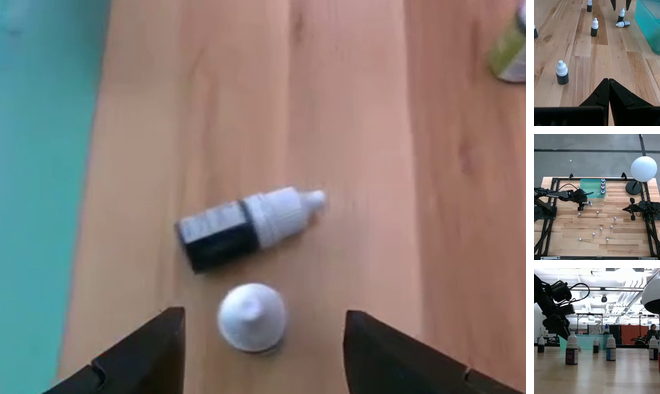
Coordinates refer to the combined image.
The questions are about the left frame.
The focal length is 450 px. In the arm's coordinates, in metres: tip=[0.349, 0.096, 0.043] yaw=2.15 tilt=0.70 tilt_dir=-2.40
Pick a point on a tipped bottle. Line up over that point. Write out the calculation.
Tipped bottle: at (248, 230)
Where the gripper would land: (278, 352)
Error right in the image ≈ -0.008 m
Error up in the image ≈ 0.034 m
Image right, in the arm's axes = (cos(yaw), sin(yaw)) = (cos(2.15), sin(2.15)) = (-0.547, 0.837)
Image up, in the arm's axes = (-sin(yaw), cos(yaw)) = (-0.837, -0.547)
Move = error right × image right + error up × image up = -0.008 × (-0.547, 0.837) + 0.034 × (-0.837, -0.547) = (-0.024, -0.025) m
Goal = tip + move = (0.349, 0.096) + (-0.024, -0.025) = (0.325, 0.071) m
Length of the move = √((-0.024)² + (-0.025)²) = 0.035 m
Lined up before the move (within 0.02 m)? 0.035 ≥ 0.02, so no
